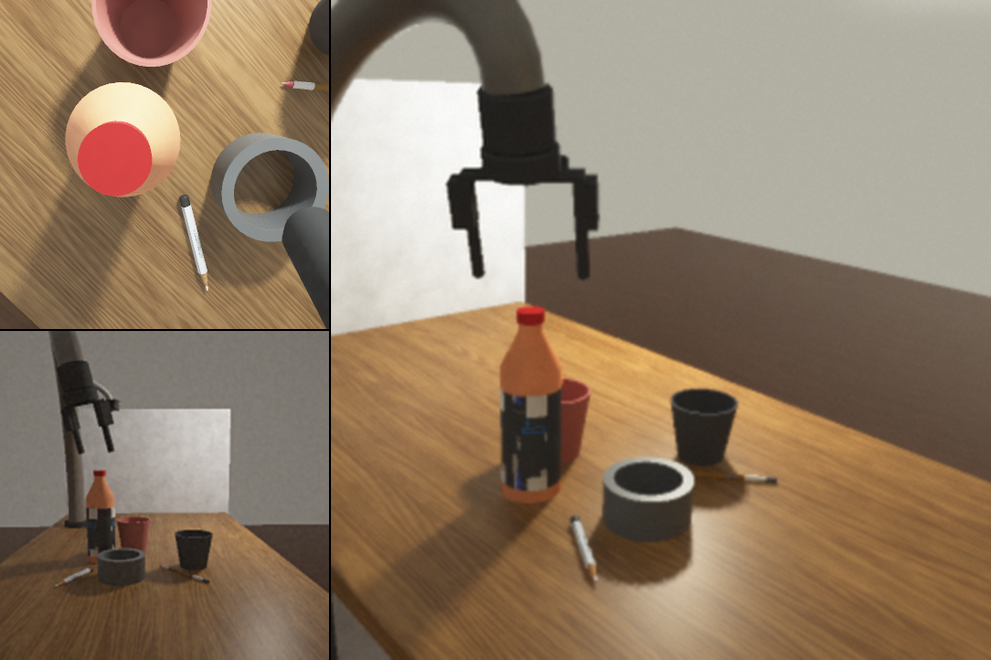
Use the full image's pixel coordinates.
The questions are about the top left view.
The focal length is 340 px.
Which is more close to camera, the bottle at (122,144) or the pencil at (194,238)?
The bottle
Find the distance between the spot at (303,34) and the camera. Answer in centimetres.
34.5 centimetres
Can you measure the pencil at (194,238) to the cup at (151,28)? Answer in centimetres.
21.5 centimetres
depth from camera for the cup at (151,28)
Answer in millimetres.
330 millimetres
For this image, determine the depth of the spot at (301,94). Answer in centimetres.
35.6 centimetres
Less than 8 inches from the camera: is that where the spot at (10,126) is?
No
